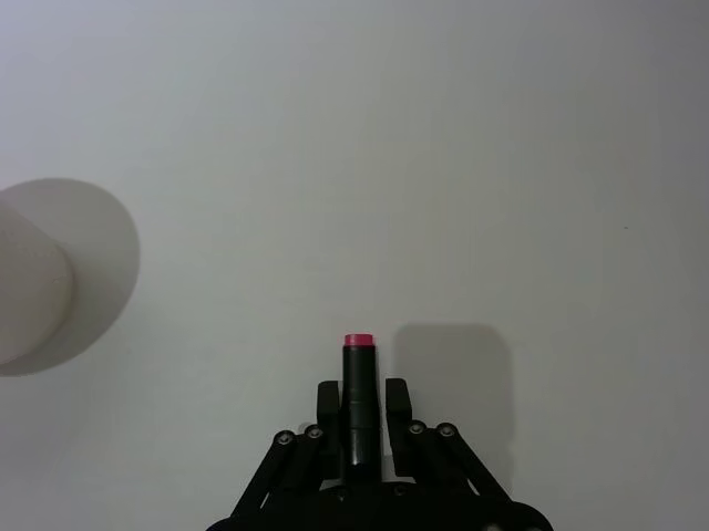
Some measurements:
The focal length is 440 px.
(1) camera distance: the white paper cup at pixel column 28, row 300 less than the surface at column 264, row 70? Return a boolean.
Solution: true
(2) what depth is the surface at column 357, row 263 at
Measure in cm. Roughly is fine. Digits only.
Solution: 20
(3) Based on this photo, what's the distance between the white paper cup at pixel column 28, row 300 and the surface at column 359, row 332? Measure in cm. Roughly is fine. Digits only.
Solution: 13
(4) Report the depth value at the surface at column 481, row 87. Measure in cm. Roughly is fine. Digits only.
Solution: 23
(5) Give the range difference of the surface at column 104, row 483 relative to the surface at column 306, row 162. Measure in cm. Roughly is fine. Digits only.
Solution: -5
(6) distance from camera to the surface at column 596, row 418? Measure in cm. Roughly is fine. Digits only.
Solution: 18
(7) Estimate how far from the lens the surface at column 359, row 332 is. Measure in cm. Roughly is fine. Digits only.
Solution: 19
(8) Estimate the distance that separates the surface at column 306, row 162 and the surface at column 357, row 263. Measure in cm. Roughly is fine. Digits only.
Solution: 6
